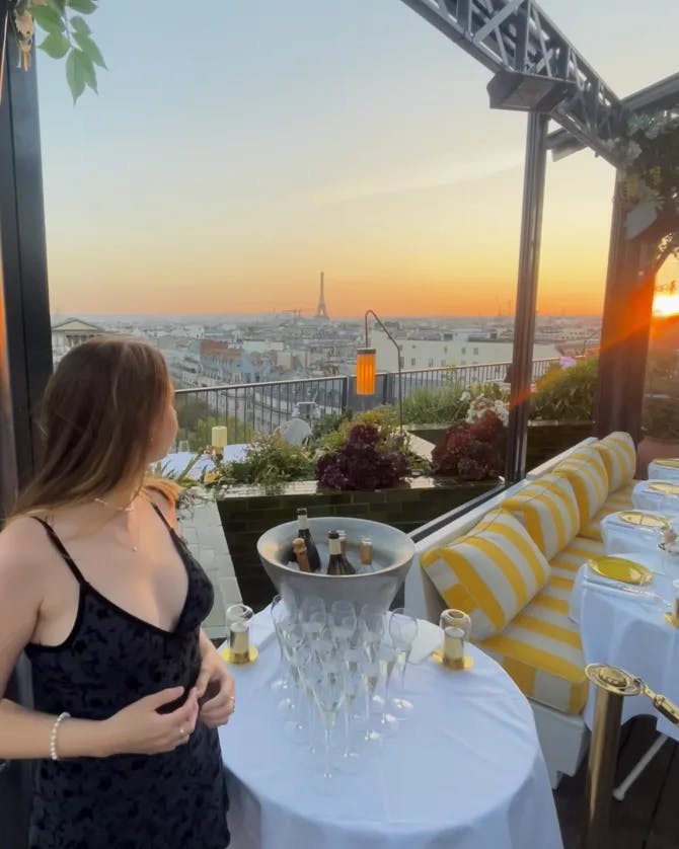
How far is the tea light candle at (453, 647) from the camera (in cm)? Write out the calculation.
Edges: (454, 626), (453, 669)
True size ≈ 10.7 cm
Size in the image = √((454 - 453)² + (669 - 626)²) = 43 px
Focal length ≈ 580 px
Depth = focal length · true size / size in the image = 580 · 10.7 / 43 = 144.3 cm
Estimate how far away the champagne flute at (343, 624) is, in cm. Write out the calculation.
Edges: (342, 600), (344, 647)
True size ≈ 10.5 cm
Size in the image = √((344 - 342)² + (647 - 600)²) = 47 px
Depth = focal length · true size / size in the image = 580 · 10.5 / 47 = 129.6 cm
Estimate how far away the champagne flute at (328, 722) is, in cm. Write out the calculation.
Edges: (328, 671), (332, 774)
True size ≈ 20.8 cm
Size in the image = √((332 - 328)² + (774 - 671)²) = 103 px
Depth = focal length · true size / size in the image = 580 · 20.8 / 103 = 117.1 cm
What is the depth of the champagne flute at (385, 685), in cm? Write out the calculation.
Edges: (387, 643), (386, 728)
True size ≈ 18.7 cm
Size in the image = √((387 - 386)² + (728 - 643)²) = 85 px
Depth = focal length · true size / size in the image = 580 · 18.7 / 85 = 127.6 cm
